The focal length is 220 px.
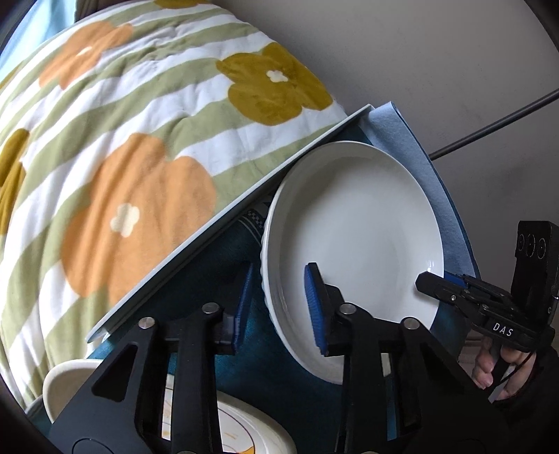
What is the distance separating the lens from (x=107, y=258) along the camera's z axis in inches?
8.91

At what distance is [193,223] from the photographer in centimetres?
29.6

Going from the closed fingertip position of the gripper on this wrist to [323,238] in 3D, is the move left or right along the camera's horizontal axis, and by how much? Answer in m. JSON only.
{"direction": "right", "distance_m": 0.028}

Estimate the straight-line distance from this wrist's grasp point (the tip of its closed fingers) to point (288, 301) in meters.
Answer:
0.02

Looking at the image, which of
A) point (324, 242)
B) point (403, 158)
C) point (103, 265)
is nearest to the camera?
point (324, 242)

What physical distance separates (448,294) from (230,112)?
1.366ft

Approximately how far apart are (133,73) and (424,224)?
562 mm

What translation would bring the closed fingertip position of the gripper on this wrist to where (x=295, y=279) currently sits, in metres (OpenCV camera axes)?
(0.009, 0.003, -0.009)

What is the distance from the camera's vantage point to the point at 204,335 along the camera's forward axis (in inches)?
2.39

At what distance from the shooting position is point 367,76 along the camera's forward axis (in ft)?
1.60

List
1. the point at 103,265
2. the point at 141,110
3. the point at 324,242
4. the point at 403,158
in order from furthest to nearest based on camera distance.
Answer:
the point at 141,110 → the point at 103,265 → the point at 403,158 → the point at 324,242

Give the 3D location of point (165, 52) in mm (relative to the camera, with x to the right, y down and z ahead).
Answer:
(-271, -382, 346)

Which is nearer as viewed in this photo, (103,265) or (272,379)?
(272,379)

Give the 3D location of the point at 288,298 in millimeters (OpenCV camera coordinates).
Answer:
(4, 46, 112)

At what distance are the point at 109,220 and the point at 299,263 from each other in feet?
0.93

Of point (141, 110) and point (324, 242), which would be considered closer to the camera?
point (324, 242)

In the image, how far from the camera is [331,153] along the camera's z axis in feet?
0.46

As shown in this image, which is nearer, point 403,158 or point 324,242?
point 324,242

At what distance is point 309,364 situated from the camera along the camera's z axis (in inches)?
3.60

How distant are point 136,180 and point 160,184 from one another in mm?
43

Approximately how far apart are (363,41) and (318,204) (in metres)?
0.58

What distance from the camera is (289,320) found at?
105mm

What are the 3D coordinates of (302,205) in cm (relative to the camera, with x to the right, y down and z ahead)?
(1.3, -0.6, 13.2)

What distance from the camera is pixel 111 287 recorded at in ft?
0.72

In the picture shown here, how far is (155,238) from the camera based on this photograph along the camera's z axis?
0.863ft

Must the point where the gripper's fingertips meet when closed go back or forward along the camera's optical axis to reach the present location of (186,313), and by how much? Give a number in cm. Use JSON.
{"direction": "back", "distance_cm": 2.2}

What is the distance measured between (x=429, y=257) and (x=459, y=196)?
547mm
